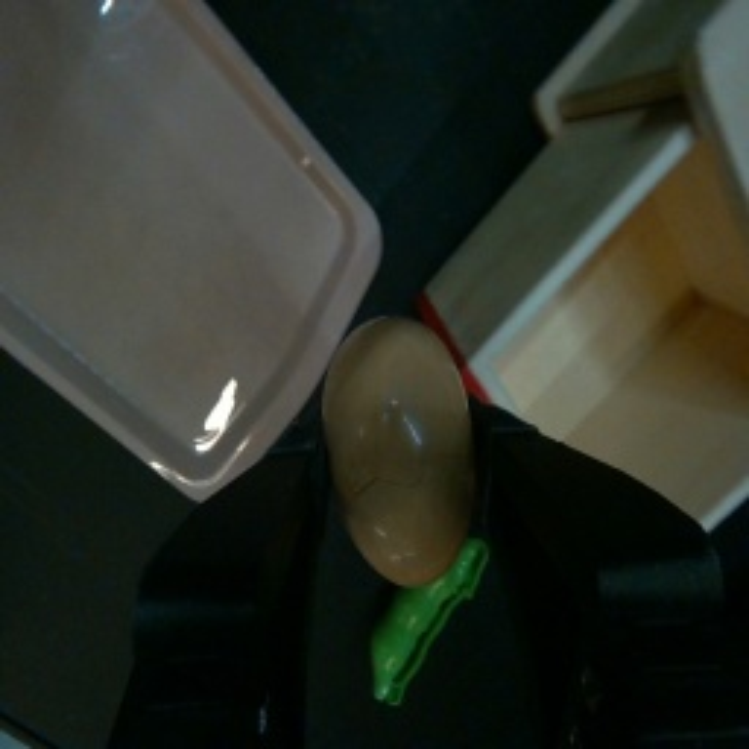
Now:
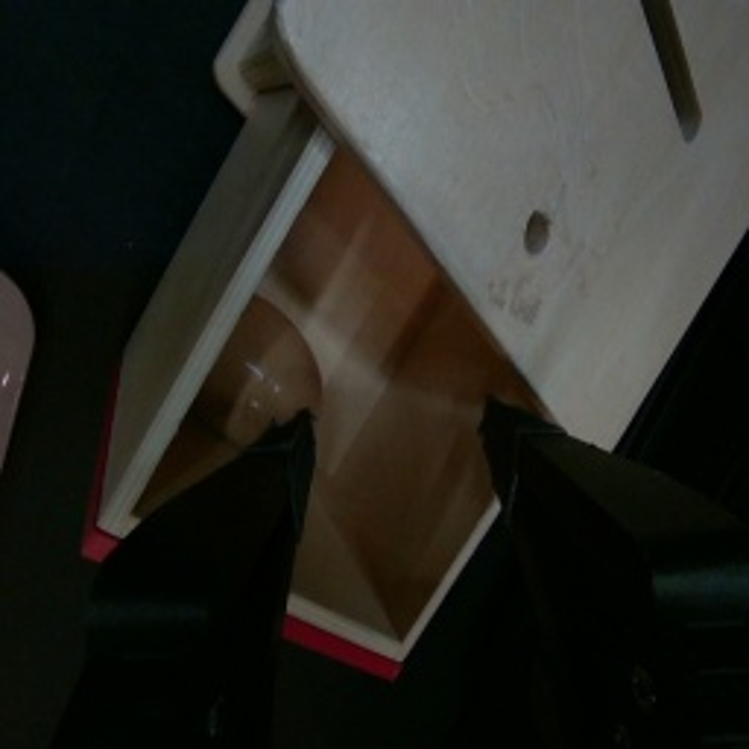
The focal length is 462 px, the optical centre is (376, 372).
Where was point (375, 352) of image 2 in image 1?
[607, 356]
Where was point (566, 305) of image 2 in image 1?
out of view
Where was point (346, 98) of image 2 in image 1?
[721, 103]
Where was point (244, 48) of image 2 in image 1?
[559, 88]
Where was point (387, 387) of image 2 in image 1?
[612, 390]
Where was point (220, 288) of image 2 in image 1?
[581, 227]
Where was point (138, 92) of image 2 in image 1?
[476, 109]
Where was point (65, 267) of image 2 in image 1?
[400, 223]
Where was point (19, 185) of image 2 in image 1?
[388, 160]
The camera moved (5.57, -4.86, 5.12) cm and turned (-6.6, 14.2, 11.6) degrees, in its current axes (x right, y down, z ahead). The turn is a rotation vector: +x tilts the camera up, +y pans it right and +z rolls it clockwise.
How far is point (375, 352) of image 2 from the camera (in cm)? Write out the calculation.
In image 1: (607, 356)
Lens distortion: small
With the camera's turn undone = (607, 356) rotated by (6.6, -14.2, -11.6) degrees = (468, 274)
Disparity in x = 468 - 375 = 93 px
Pixels from centre = 468 - 376 = 92 px
Depth = (focal length × move right - pixels from centre × move ahead) / disparity = (462 × 5.57 - 92 × 5.12) / 93 = (2573.34 - 471.04) / 93 = 2102.3 / 93 = 22.6 cm
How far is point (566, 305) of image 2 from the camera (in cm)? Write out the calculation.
In image 1: out of view, so can't triangulate
Estimated depth ≈ 13.2 cm
